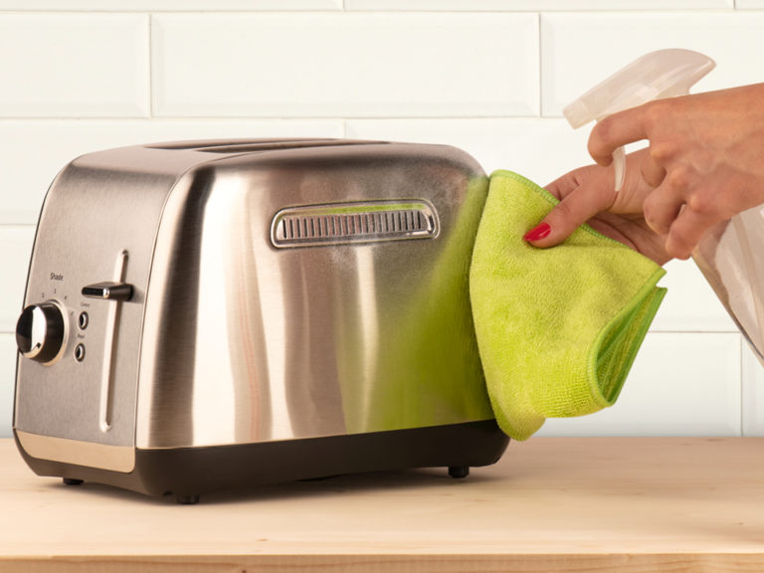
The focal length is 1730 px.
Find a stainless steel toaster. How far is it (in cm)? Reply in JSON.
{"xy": [254, 314], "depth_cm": 101.4}
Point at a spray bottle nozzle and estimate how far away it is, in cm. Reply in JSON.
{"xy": [639, 90], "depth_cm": 105.6}
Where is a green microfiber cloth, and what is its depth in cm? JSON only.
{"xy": [553, 310], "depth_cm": 105.2}
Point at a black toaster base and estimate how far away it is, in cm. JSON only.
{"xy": [291, 461], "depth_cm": 102.9}
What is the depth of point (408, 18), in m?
1.368
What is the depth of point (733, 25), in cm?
136.6
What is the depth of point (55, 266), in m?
1.063
